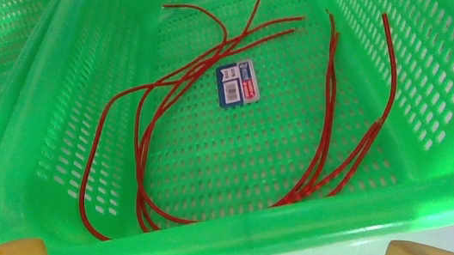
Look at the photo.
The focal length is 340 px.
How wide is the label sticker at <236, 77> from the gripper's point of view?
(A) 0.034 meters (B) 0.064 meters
A

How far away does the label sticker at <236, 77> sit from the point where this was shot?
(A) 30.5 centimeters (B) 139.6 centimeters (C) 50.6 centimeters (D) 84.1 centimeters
A

